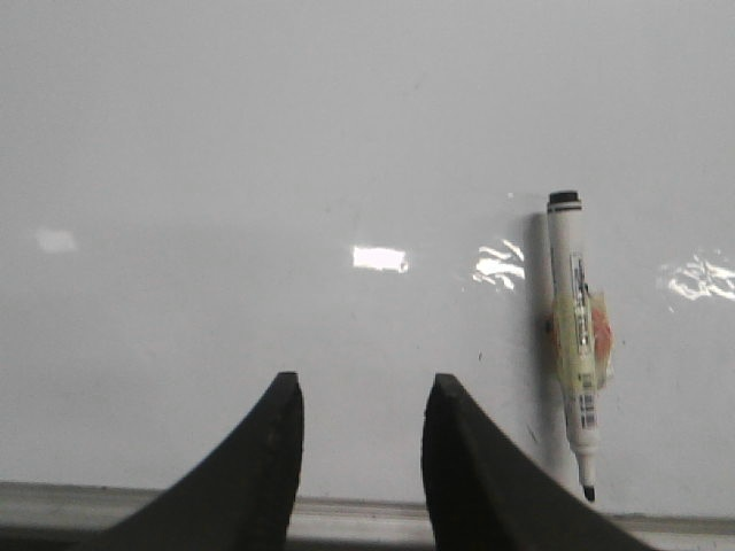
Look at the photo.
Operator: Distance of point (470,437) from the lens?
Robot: Approximately 87 millimeters.
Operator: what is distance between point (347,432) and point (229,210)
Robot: Approximately 119 millimeters.
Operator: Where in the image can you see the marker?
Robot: (574,338)
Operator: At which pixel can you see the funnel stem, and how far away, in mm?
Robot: Not found.
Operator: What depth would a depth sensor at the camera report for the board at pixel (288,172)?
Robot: Approximately 268 millimeters.
